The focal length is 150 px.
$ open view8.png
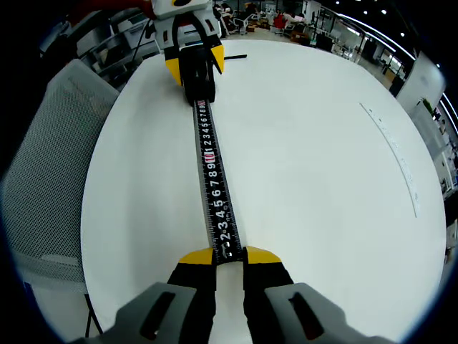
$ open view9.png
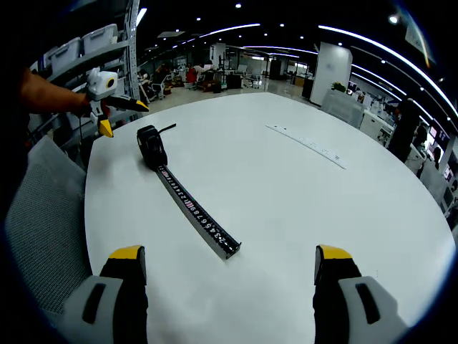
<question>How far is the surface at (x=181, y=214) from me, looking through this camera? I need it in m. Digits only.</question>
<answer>0.228</answer>
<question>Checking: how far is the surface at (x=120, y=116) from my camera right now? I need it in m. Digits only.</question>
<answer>0.792</answer>
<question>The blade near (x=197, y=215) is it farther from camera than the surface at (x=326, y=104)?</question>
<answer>No.</answer>
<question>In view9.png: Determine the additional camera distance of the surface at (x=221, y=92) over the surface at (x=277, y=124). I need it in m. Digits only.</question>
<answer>3.560</answer>
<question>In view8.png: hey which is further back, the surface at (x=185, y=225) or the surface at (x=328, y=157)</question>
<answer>surface at (x=328, y=157)</answer>
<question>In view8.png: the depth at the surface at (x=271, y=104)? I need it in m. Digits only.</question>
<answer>0.207</answer>
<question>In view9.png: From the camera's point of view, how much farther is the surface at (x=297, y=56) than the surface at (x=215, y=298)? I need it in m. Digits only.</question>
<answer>3.982</answer>
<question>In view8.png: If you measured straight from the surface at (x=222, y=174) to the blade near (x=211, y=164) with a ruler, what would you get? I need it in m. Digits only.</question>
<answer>0.015</answer>
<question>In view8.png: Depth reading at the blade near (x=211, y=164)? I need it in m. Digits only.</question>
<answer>0.149</answer>
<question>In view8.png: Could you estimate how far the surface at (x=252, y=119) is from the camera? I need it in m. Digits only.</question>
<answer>0.192</answer>
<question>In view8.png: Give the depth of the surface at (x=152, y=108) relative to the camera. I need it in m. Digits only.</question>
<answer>0.214</answer>
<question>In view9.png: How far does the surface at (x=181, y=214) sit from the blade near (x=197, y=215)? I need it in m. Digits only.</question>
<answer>0.034</answer>
